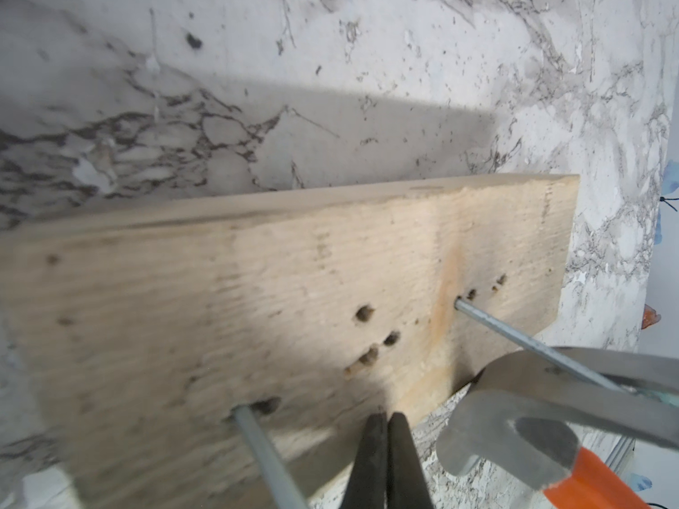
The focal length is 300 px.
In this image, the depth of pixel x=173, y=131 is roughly 7.9 centimetres.
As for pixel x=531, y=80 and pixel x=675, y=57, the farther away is pixel x=675, y=57.
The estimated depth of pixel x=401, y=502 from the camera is 6.1 centimetres.
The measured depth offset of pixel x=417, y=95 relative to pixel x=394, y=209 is 3.8 centimetres.
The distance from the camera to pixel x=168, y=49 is 7.6 centimetres.
